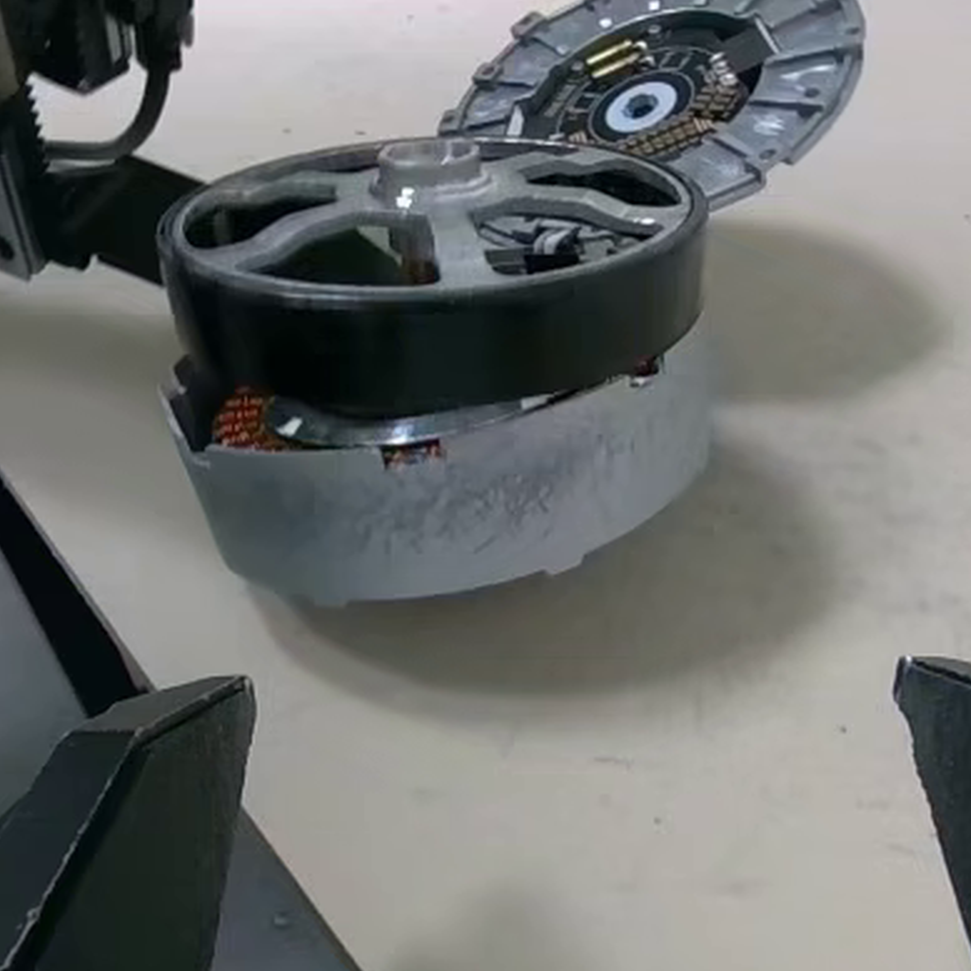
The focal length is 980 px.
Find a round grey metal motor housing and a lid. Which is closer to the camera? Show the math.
Round grey metal motor housing: pixel (520, 495), depth ≈ 13.8 cm
Lid: pixel (720, 88), depth ≈ 20.0 cm
Depths: 13.8 < 20.0
Closer to the camera: round grey metal motor housing
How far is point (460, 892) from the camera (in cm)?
13.4
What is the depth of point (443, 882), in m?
0.14
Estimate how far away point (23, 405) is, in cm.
21.5
